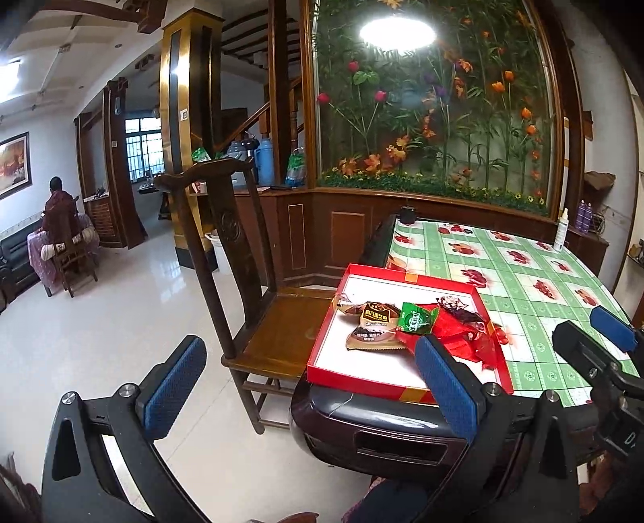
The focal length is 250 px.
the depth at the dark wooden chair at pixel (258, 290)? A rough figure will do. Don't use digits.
Seventy-eight centimetres

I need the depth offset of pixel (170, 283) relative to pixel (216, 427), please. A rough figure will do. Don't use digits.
One hundred eighteen centimetres

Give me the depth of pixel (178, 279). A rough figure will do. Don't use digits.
Two hundred eight centimetres

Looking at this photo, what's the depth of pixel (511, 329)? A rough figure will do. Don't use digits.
Thirty-two centimetres

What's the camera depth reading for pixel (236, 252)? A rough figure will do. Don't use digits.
Sixty-nine centimetres

